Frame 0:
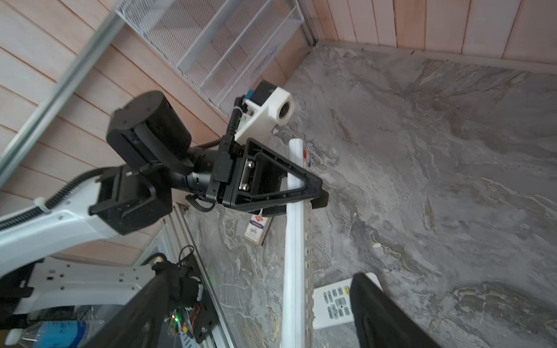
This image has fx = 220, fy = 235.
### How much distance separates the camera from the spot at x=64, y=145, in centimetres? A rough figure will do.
48 centimeters.

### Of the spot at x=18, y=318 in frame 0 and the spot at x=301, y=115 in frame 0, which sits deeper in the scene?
The spot at x=301, y=115 in frame 0.

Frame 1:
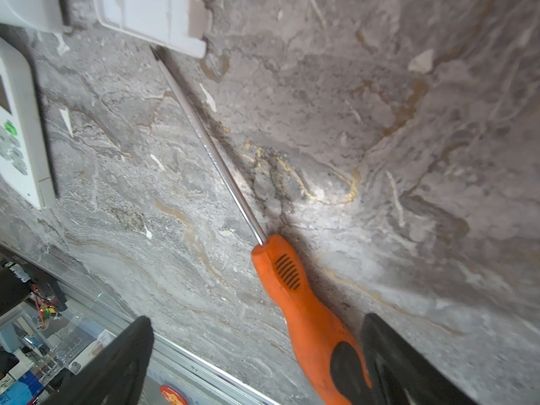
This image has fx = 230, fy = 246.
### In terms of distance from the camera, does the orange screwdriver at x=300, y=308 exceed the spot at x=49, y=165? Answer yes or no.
No.

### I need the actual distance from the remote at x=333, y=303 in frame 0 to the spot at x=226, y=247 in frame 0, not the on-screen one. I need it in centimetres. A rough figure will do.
29 centimeters.

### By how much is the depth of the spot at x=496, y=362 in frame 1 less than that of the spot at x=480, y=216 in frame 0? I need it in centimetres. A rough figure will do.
25 centimeters.

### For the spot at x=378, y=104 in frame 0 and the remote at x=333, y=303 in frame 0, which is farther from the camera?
The spot at x=378, y=104 in frame 0.

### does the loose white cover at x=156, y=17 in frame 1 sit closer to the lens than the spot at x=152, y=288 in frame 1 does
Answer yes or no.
Yes.

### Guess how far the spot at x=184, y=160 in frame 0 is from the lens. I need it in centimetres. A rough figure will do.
23 centimeters.

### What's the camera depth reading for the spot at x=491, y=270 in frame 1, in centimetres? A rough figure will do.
9 centimeters.

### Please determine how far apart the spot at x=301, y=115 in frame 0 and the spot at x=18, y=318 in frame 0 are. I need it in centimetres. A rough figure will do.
66 centimeters.

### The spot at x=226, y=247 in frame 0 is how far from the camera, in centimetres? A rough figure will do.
56 centimeters.

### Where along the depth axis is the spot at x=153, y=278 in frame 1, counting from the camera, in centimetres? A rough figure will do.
20 centimeters.

